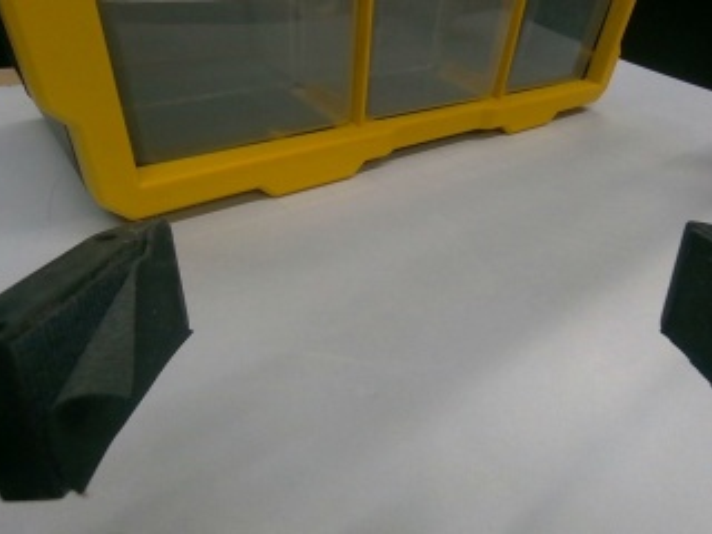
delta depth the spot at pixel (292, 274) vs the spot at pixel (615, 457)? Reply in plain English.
It's 61 mm farther away.
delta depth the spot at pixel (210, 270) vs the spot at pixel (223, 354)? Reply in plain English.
It's 35 mm farther away.
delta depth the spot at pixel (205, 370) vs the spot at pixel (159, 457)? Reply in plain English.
It's 25 mm farther away.
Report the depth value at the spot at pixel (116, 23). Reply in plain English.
Roughly 180 mm.
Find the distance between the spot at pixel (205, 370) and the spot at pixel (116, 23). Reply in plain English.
approx 127 mm
